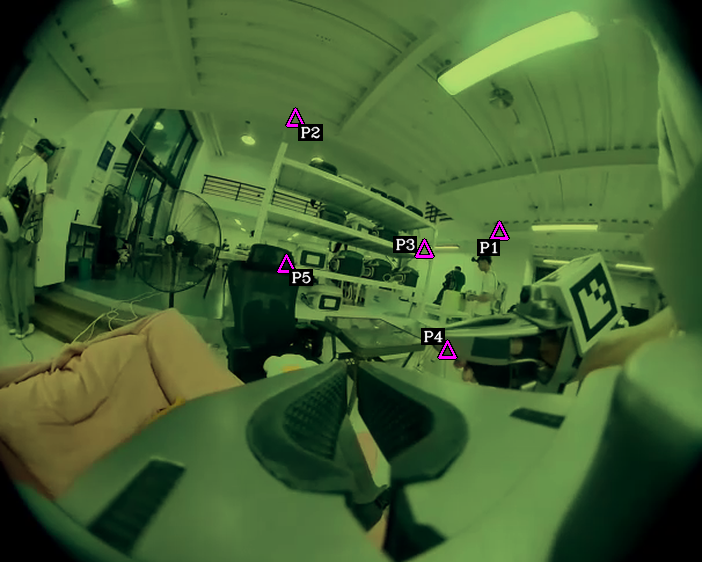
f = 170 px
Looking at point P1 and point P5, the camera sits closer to point P5.
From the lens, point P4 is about 0.16 meters away.
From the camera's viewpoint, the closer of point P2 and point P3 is point P2.
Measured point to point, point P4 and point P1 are 4.85 meters apart.
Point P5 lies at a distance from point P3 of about 5.49 meters.
